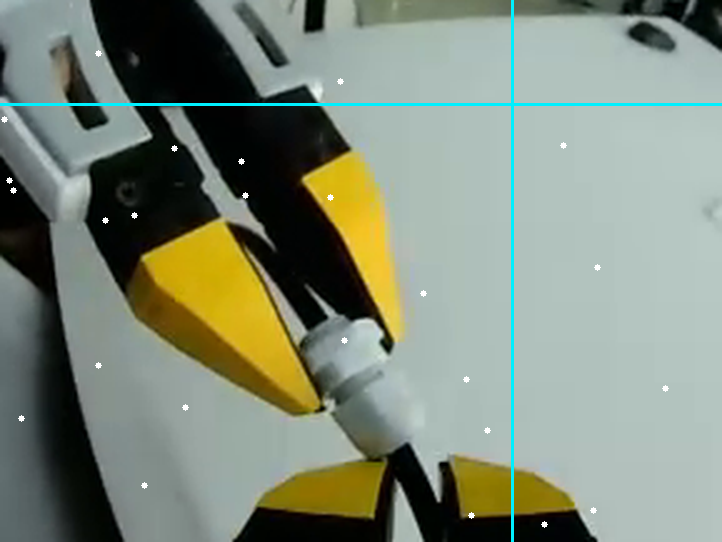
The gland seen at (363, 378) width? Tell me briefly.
0.02 m or so.
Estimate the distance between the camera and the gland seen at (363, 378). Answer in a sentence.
It's roughly 0.11 m from the lens.
